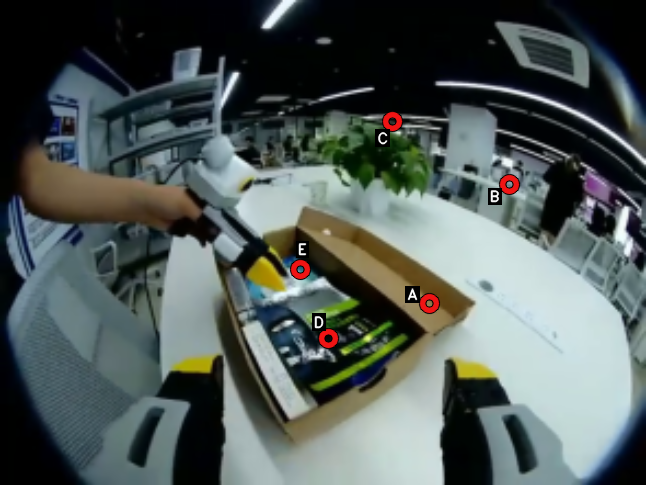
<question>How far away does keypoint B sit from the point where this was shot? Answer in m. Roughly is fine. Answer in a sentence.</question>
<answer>The z-distance from the camera to keypoint B is 3.56 metres.</answer>
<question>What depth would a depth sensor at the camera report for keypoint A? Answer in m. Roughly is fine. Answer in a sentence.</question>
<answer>Keypoint A is at a depth of 0.31 metres.</answer>
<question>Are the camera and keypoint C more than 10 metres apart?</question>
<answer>no</answer>
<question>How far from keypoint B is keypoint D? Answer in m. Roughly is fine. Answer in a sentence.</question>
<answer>The Euclidean distance from keypoint D to keypoint B measures 5.70 metres.</answer>
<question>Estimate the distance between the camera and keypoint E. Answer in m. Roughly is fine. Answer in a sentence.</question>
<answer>Keypoint E has a depth from the camera of 0.36 metres.</answer>
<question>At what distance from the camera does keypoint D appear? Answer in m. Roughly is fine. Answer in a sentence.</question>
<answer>The depth at keypoint D is 0.19 metres.</answer>
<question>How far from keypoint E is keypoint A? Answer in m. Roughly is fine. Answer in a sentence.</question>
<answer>Measured in 3D, the distance from keypoint A to keypoint E is 0.22 metres.</answer>
